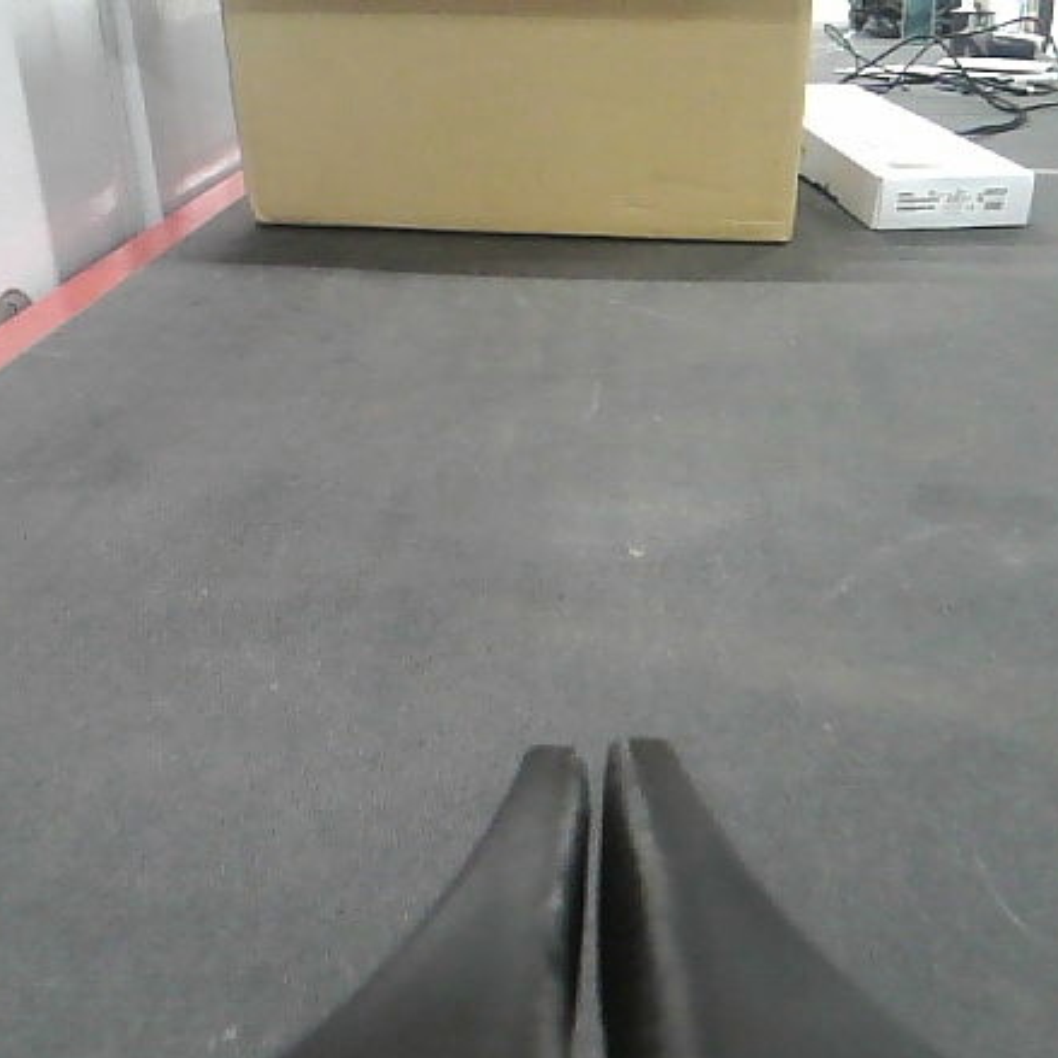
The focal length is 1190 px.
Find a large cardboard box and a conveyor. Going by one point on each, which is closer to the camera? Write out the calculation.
Large cardboard box: pixel (519, 119), depth ≈ 95.7 cm
Conveyor: pixel (945, 601), depth ≈ 47.2 cm
Comparison: 47.2 < 95.7
Answer: conveyor
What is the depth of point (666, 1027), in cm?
7.3
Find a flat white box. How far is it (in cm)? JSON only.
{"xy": [917, 177], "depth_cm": 102.2}
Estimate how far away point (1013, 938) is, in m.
0.319
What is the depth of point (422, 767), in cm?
37.7
